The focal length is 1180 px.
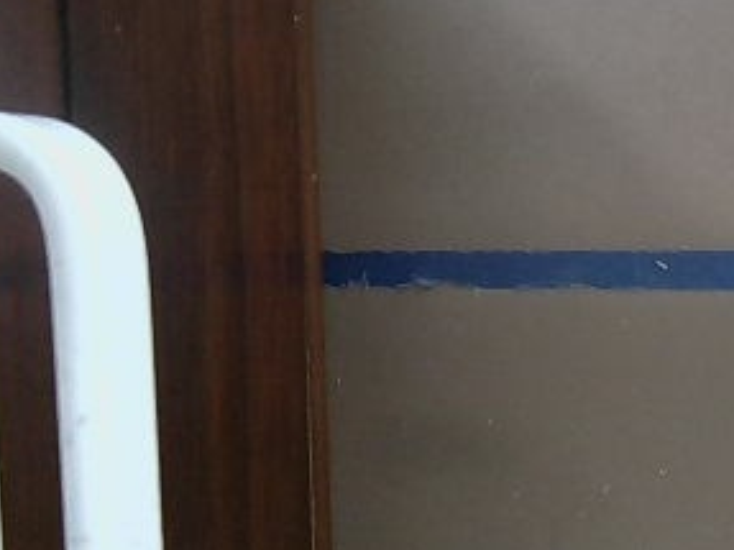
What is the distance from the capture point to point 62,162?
0.524 ft

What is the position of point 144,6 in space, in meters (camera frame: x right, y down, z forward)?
(-0.043, -0.052, 0.237)

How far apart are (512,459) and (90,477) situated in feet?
0.549

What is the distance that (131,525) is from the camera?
0.529 feet

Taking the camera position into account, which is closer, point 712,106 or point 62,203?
point 62,203

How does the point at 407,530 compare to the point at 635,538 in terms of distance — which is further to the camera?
the point at 407,530

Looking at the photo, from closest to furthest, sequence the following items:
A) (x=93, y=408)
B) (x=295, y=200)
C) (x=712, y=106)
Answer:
(x=93, y=408) → (x=712, y=106) → (x=295, y=200)

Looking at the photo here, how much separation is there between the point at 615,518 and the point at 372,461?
0.067 metres

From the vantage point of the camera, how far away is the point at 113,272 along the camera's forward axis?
0.525 feet

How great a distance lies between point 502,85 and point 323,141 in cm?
5.1

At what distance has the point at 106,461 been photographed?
159 mm

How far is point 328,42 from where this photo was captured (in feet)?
1.043

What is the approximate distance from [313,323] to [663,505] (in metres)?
0.102

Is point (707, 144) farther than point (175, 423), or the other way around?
point (707, 144)

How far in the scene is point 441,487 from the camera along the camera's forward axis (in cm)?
31.4

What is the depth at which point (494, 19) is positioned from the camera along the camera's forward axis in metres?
0.302

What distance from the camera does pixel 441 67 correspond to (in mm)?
308

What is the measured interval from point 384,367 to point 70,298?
0.167 meters

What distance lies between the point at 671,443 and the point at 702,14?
107 millimetres

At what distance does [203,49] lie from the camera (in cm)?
26.0

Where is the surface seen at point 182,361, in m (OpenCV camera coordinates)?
(-0.038, 0.018, 0.250)

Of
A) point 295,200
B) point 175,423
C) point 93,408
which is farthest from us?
point 295,200

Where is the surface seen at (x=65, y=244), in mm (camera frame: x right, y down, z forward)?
(-39, -4, 158)
